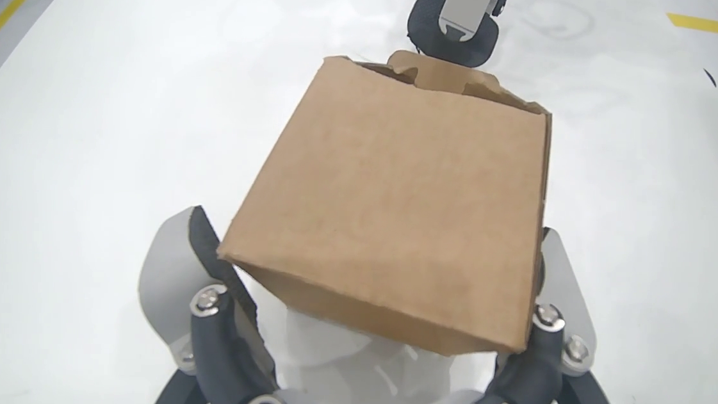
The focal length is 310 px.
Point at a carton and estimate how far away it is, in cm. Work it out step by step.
Location: (401, 205)
Opposite edges: (267, 157), (542, 236)
Apparent size = sqrt((542 - 267)^2 + (236 - 157)^2) = 286 px
Real size: about 8.0 cm
Depth = focal length * real size / apparent size = 310 * 8.0 / 286 = 8.7 cm
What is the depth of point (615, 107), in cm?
22.2
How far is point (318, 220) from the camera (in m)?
0.079
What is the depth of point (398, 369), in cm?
13.8
